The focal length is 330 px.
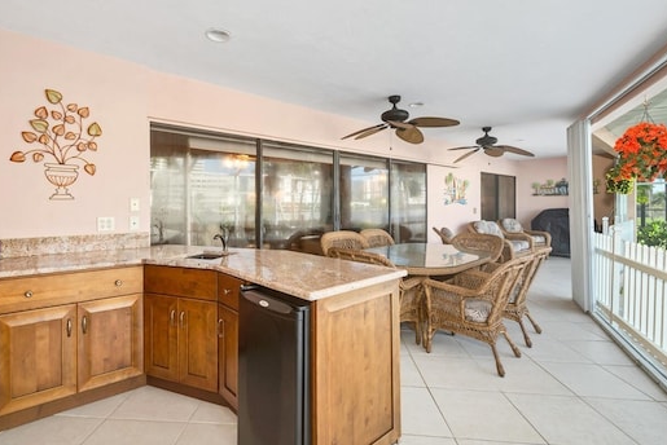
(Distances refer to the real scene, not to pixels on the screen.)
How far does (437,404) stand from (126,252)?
7.99ft

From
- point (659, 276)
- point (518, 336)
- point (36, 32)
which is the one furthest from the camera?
point (518, 336)

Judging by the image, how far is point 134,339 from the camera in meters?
2.13

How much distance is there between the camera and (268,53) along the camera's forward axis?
102 inches

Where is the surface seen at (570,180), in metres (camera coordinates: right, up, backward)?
(2.89, 0.52, -4.45)

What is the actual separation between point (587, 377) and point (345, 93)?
3184 millimetres

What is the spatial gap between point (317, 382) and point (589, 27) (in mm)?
2856

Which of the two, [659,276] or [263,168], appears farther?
[263,168]

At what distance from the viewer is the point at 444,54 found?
2.76 m

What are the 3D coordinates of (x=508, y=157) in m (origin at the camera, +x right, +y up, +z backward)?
(4.13, 1.57, -8.51)

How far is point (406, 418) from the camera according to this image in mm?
2001

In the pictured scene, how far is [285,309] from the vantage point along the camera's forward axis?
1347 millimetres

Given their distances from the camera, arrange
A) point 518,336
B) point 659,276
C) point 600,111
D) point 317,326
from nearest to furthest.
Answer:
point 317,326
point 659,276
point 518,336
point 600,111

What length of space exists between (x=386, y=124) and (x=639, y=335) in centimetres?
287

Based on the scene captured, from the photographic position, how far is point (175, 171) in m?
3.03

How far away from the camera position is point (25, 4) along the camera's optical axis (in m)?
1.83

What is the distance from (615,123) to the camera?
542cm

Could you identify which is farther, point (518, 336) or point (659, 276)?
point (518, 336)

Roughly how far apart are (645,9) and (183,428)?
12.2ft

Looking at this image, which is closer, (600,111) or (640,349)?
(640,349)

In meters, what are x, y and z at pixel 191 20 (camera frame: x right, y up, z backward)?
(-0.93, 1.31, -2.08)

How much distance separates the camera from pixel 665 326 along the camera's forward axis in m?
2.68

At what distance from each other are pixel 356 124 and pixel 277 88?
1613 mm
